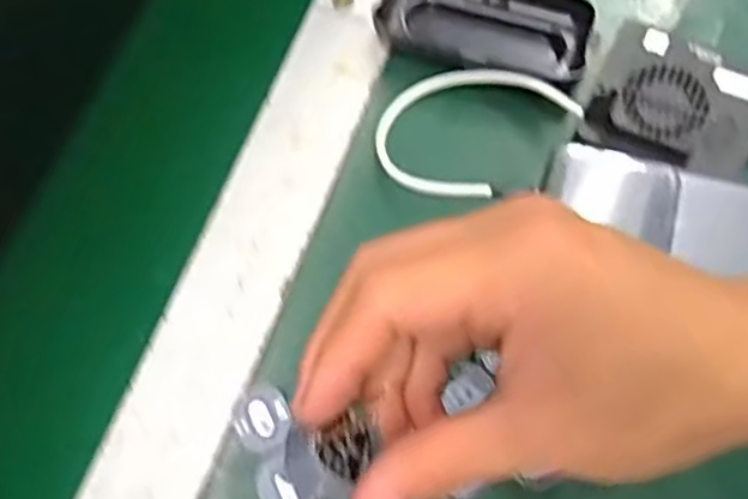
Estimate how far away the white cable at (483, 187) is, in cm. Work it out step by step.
Endpoints: (379, 118), (581, 118)
Actual size ≈ 10.0 cm
Size in pixels = 581 − 379 = 202 px
Focal length ≈ 820 px
Distance = focal length × actual size / size in pixels = 820 × 10.0 / 202 = 40.6 cm
